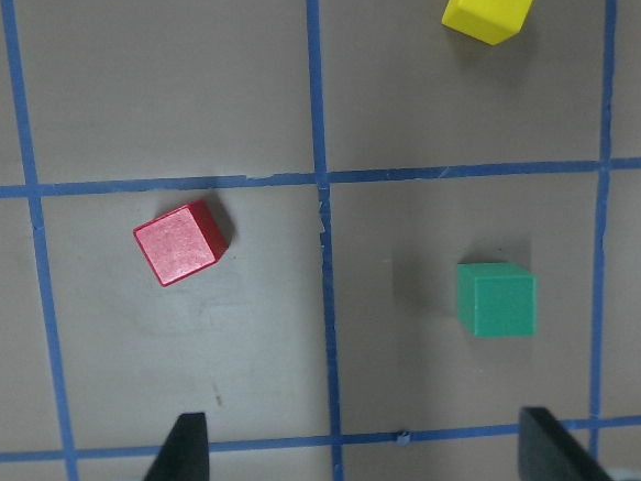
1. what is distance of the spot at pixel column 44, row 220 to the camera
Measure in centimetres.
Maybe 40.8 cm.
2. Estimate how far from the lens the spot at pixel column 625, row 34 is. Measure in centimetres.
The spot at pixel column 625, row 34 sits about 39.8 cm away.
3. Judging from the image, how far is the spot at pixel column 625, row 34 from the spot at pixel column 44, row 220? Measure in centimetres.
roughly 48.5 cm
